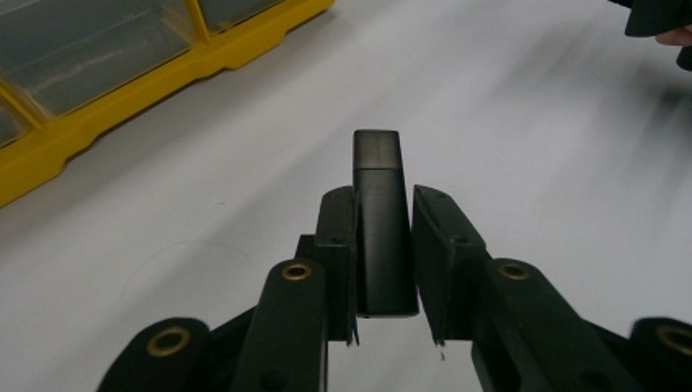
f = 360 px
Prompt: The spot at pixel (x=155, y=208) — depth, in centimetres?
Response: approx. 21.6 centimetres

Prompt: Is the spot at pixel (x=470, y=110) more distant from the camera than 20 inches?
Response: no

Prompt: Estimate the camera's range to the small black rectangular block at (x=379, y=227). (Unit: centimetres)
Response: approx. 9.2 centimetres

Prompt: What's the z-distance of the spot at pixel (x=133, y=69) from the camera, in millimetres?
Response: approx. 235 millimetres

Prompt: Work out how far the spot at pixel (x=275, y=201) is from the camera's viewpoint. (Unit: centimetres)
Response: approx. 22.2 centimetres

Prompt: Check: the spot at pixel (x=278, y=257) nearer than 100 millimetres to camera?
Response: no

